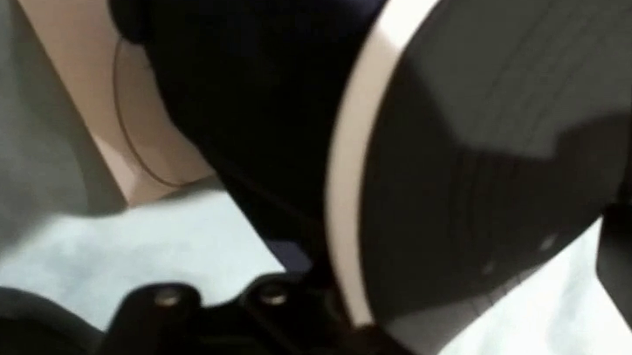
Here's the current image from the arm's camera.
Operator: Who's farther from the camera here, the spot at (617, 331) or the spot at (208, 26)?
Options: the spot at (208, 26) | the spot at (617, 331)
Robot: the spot at (617, 331)
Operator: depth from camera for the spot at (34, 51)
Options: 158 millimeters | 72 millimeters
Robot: 158 millimeters
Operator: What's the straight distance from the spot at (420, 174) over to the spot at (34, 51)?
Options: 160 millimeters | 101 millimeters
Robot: 101 millimeters
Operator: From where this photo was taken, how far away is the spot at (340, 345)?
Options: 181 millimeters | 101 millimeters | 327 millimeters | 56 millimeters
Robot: 101 millimeters
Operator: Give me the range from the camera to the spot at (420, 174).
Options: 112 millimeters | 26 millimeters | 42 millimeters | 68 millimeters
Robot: 112 millimeters
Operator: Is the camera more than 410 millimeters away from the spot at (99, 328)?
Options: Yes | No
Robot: No
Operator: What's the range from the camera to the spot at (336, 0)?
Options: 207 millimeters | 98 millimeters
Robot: 98 millimeters
